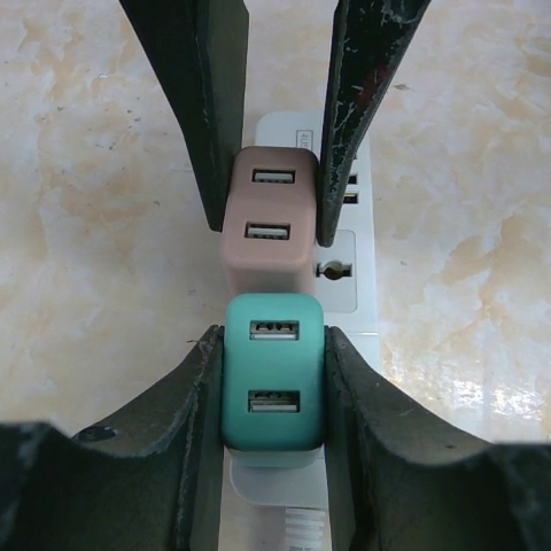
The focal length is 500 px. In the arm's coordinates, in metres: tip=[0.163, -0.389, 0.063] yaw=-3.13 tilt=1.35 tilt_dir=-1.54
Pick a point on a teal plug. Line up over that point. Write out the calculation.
Teal plug: pixel (271, 396)
Where the gripper would land: (275, 339)
Error right in the image ≈ 0.000 m
Error up in the image ≈ -0.022 m
Image right, in the arm's axes = (cos(yaw), sin(yaw)) = (cos(-3.13), sin(-3.13)) = (-1.000, -0.012)
Image up, in the arm's axes = (-sin(yaw), cos(yaw)) = (0.012, -1.000)
Move = error right × image right + error up × image up = 0.000 × (-1.000, -0.012) + (-0.022) × (0.012, -1.000) = (0.000, 0.022) m
Goal = tip + move = (0.163, -0.389) + (0.000, 0.022) = (0.163, -0.367) m
Distance to move = √(0.000² + 0.022²) = 0.022 m
Lined up before moving (within 0.02 m)? 0.022 ≥ 0.02, so no
